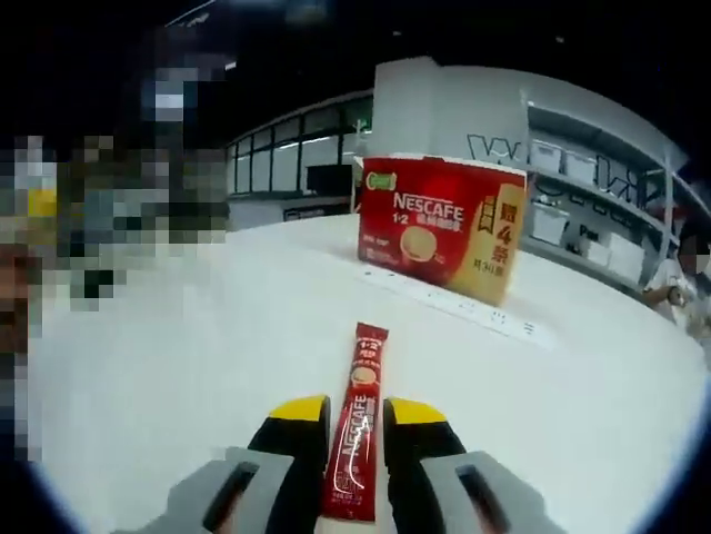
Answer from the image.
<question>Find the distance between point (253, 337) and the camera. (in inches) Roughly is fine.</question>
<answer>about 7 inches</answer>
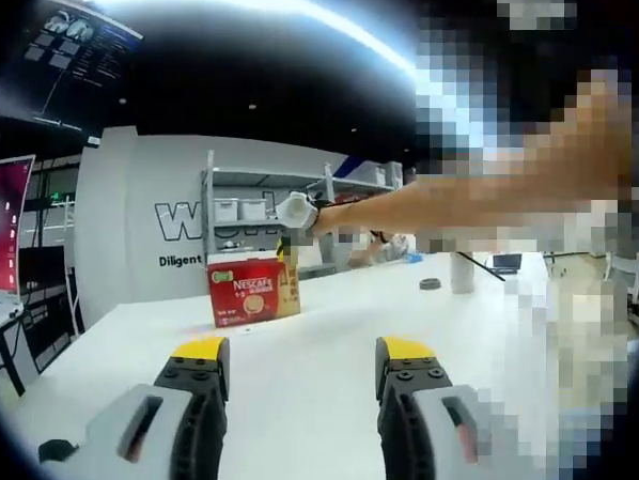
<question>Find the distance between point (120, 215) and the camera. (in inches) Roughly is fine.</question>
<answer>about 68 inches</answer>
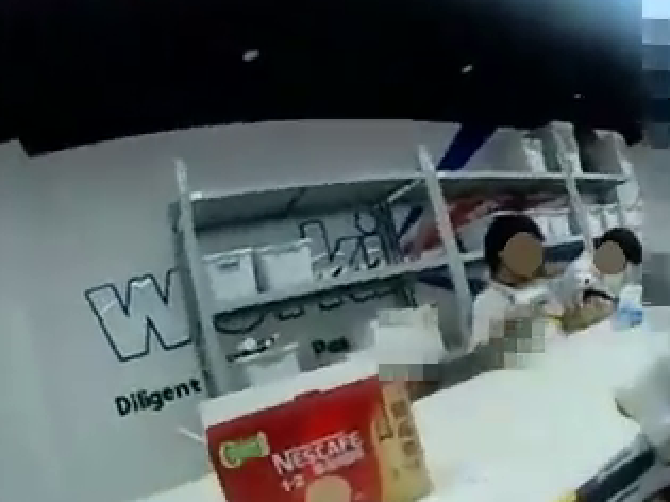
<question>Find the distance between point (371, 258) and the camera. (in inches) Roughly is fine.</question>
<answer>about 123 inches</answer>
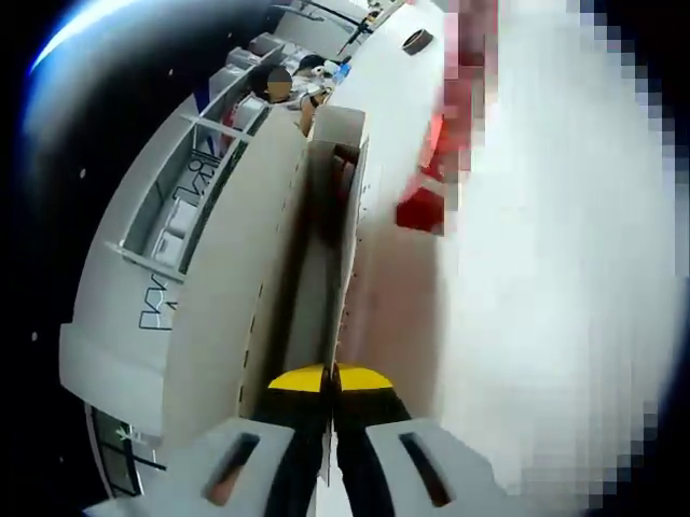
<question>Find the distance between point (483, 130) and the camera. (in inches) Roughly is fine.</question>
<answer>about 6 inches</answer>
